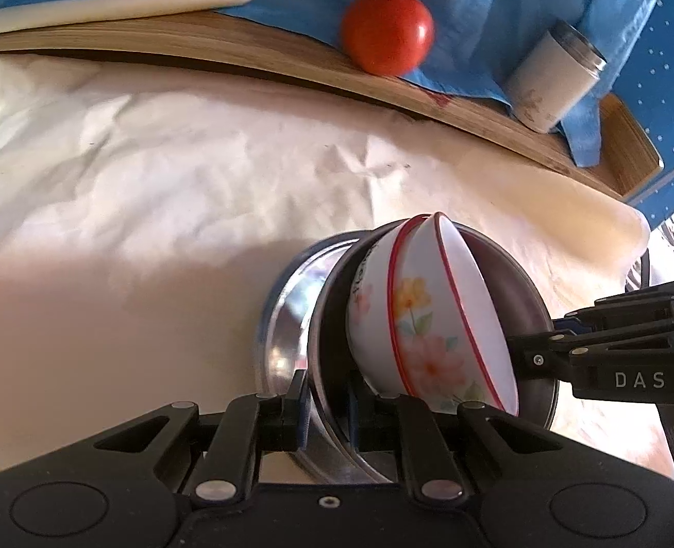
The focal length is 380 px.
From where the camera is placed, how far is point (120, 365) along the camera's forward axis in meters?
0.17

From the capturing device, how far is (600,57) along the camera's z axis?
25.0cm

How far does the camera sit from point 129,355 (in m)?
0.18

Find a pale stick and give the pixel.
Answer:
(108,9)

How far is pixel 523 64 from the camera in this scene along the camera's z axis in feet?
0.99

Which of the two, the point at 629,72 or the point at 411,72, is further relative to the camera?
the point at 629,72

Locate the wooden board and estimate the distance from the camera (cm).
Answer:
[221,45], 23.1 cm

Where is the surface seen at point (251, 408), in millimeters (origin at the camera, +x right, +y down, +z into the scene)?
(-22, 34, 91)

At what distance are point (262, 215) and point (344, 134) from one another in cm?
11.4

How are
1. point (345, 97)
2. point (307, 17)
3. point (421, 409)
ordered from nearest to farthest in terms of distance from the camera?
point (421, 409), point (307, 17), point (345, 97)

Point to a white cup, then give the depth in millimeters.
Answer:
[552, 76], 279 millimeters

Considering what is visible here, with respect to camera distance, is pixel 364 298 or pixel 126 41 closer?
pixel 364 298

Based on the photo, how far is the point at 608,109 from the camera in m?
0.37

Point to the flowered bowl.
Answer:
(428, 322)

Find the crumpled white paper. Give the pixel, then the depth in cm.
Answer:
[145,200], 22.5 cm

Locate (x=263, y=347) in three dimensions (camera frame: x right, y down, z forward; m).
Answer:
(-0.036, 0.035, 0.182)

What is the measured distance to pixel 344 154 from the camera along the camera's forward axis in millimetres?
306

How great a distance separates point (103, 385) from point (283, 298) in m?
0.11

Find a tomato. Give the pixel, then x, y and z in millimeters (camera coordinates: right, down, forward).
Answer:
[387,32], at (36, -170, 232)

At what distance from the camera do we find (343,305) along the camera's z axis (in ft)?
0.46

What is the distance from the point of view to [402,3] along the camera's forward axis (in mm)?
223

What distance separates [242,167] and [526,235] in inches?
10.75

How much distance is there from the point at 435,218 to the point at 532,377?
0.09 meters
